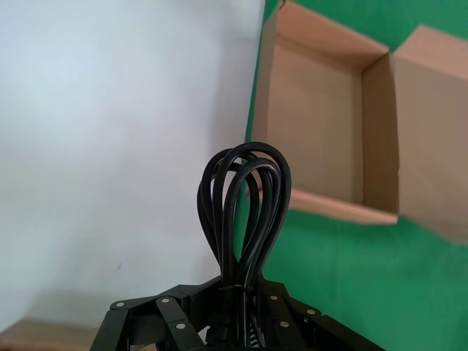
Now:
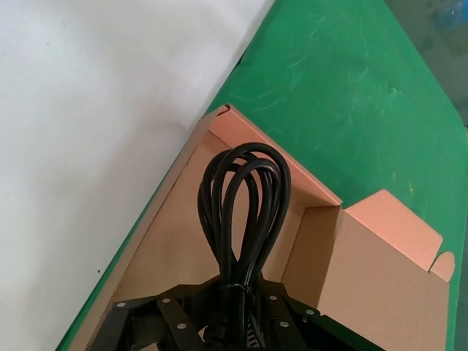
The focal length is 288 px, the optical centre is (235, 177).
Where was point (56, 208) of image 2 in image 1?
[201, 108]
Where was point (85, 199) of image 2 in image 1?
[214, 100]
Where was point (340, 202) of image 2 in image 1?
[387, 48]
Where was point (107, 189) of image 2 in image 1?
[224, 91]
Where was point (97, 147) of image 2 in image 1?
[207, 66]
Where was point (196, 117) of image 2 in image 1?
[257, 31]
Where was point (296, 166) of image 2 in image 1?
[344, 30]
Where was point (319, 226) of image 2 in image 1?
[378, 76]
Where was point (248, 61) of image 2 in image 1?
out of view
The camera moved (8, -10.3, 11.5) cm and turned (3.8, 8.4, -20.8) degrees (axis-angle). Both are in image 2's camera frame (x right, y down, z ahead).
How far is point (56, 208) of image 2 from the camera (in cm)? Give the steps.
Same point in image 1: (201, 108)
Lens distortion: small
With the camera's turn undone = (201, 108) rotated by (-3.8, -8.4, 20.8) degrees = (183, 111)
Parallax in x = 183 − 56 = 127 px
Pixels from centre = 183 − 235 = -52 px
Depth = (focal length × move right − pixels from centre × move ahead) / parallax = (288 × 8 − (-52) × 11.5) / 127 = (2304 − (-598)) / 127 = 2902 / 127 = 22.9 cm
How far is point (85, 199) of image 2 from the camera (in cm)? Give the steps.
Same point in image 1: (214, 100)
Lens distortion: small
With the camera's turn undone = (214, 100) rotated by (-3.8, -8.4, 20.8) degrees = (198, 109)
Parallax in x = 198 − 85 = 113 px
Pixels from centre = 198 − 235 = -37 px
Depth = (focal length × move right − pixels from centre × move ahead) / parallax = (288 × 8 − (-37) × 11.5) / 113 = (2304 − (-425.5)) / 113 = 2729.5 / 113 = 24.2 cm
